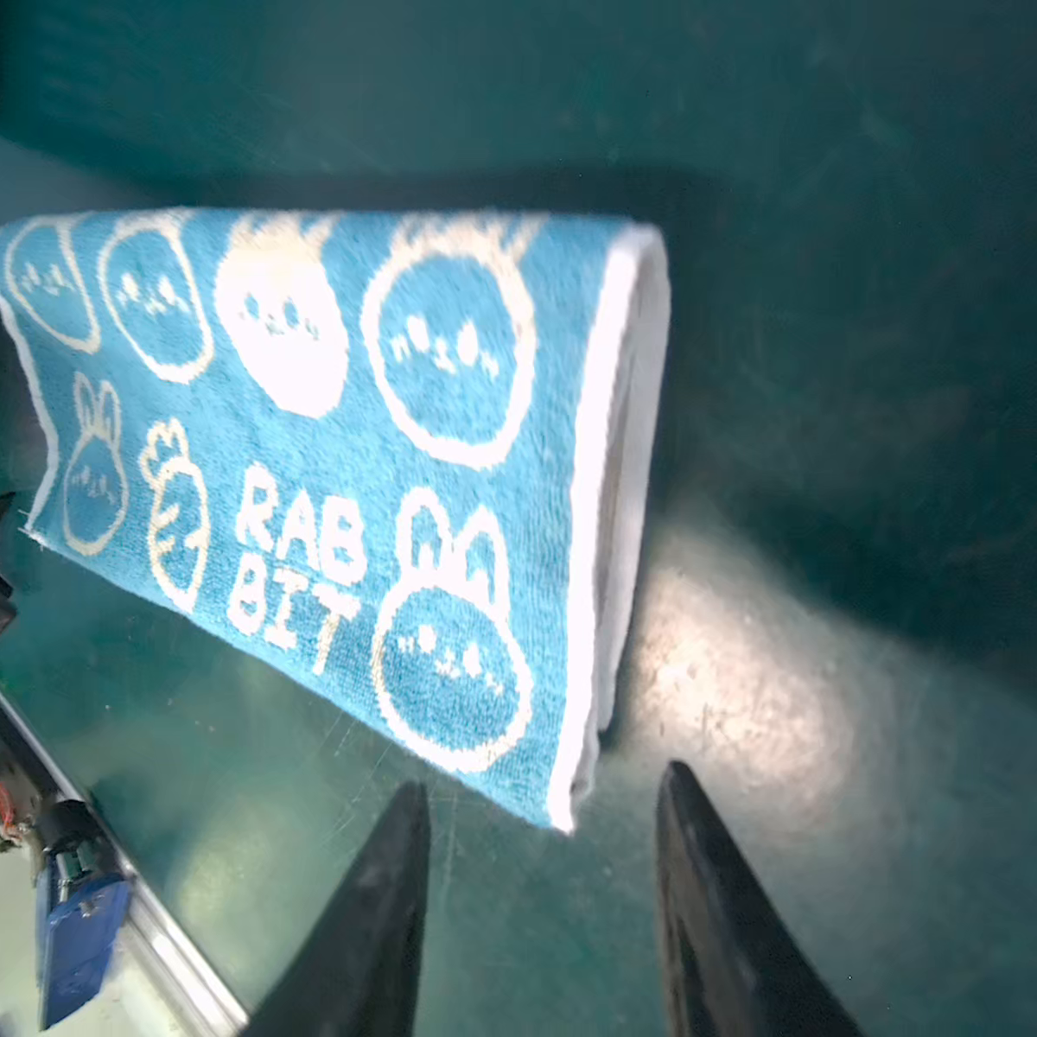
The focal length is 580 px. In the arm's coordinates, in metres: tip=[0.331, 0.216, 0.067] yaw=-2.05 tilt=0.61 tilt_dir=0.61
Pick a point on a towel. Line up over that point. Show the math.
Towel: pixel (349, 404)
Where the gripper would land: (601, 696)
Offset right in the image ≈ -0.069 m
Offset up in the image ≈ 0.057 m
Image right, in the arm's axes = (cos(yaw), sin(yaw)) = (cos(-2.05), sin(-2.05)) = (-0.461, -0.887)
Image up, in the arm's axes = (-sin(yaw), cos(yaw)) = (0.887, -0.461)
Move = offset right · image right + offset up · image up = -0.069 · (-0.461, -0.887) + 0.057 · (0.887, -0.461) = (0.082, 0.035) m
Target = tip + move = (0.331, 0.216) + (0.082, 0.035) = (0.413, 0.251) m
Length of the move = √(0.082² + 0.035²) = 0.089 m
Lined up to begin with (within 0.02 m)? 0.089 ≥ 0.02, so no
